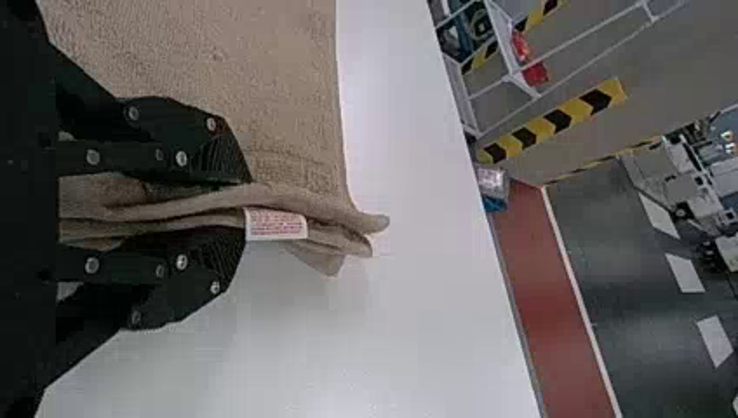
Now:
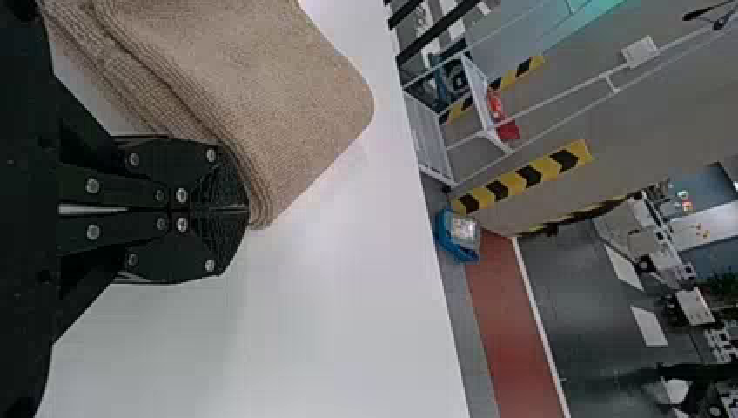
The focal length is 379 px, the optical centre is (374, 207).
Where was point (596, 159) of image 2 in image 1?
[630, 97]
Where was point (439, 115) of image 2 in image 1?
[462, 64]
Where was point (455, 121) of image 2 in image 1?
[478, 69]
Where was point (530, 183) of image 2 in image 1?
[558, 128]
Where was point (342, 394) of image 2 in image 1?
[397, 283]
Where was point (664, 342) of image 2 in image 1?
[700, 288]
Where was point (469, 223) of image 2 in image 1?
[496, 173]
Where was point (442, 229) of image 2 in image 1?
hidden
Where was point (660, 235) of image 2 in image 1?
[700, 181]
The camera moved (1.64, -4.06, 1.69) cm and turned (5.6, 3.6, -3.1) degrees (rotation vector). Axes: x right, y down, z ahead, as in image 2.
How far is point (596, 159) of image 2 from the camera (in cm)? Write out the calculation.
In image 1: (630, 97)
Lens distortion: small
With the camera's turn undone = (630, 97) rotated by (-5.6, -3.6, 3.1) degrees = (596, 152)
Parallax in y = 152 - 159 = -7 px, too small to triangulate
Estimated depth ≈ 190.0 cm
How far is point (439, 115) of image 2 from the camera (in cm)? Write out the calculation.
In image 1: (462, 64)
Lens distortion: small
With the camera's turn undone = (462, 64) rotated by (-5.6, -3.6, 3.1) degrees = (441, 111)
Parallax in y = 111 - 115 = -4 px, too small to triangulate
Estimated depth ≈ 254.3 cm
